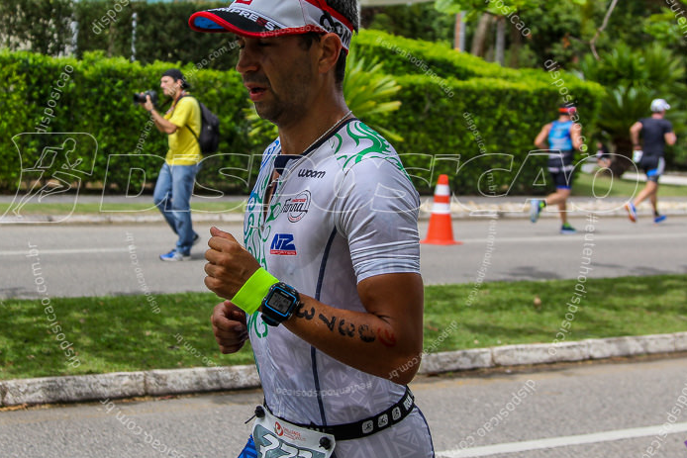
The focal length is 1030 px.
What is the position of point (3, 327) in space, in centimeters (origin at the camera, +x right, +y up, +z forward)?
(-239, -70, 714)

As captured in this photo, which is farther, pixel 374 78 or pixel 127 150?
pixel 127 150

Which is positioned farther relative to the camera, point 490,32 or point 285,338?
point 490,32

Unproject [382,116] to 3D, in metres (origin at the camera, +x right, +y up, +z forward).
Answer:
(0.61, 1.75, 15.92)

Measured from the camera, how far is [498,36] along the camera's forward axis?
36675 millimetres

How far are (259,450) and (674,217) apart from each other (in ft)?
60.7

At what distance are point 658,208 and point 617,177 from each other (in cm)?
599

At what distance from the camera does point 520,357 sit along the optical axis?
24.8ft

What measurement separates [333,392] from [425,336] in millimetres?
5610

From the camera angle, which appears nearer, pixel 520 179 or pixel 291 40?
pixel 291 40

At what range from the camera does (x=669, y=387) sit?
7083 millimetres

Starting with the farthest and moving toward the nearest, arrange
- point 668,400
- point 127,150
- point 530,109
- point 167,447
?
point 530,109, point 127,150, point 668,400, point 167,447

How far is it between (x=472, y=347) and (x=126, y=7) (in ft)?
41.8

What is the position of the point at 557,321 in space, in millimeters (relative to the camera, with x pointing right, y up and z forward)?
(1780, -773, 8599)

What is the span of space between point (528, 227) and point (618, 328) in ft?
27.2

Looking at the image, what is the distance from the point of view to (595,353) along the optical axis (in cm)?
788

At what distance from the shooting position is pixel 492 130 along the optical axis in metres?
20.2

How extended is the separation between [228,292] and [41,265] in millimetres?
8829

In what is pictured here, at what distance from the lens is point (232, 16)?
90.0 inches

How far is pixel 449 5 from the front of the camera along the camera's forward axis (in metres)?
8.66

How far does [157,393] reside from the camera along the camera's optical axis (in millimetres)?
6298

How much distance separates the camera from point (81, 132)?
53.1 ft

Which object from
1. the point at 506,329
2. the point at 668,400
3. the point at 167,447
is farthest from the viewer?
the point at 506,329
